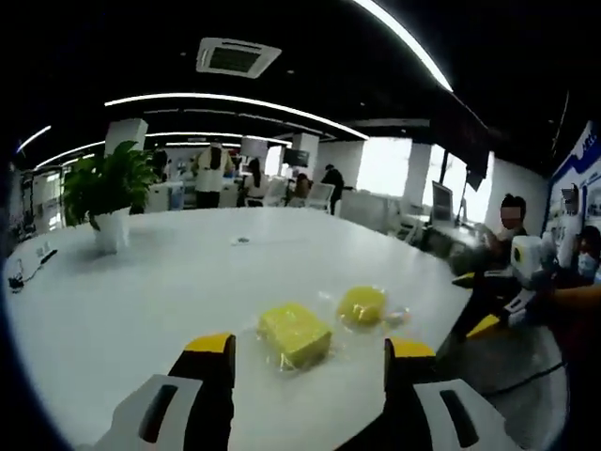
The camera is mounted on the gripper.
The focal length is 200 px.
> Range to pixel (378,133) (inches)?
180.3 inches
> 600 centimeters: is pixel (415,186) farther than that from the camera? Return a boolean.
false
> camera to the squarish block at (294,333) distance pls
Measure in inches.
9.3 inches
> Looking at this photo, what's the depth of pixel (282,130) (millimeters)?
5936 millimeters
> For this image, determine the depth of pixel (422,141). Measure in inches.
153.7 inches
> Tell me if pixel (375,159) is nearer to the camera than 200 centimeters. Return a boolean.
false
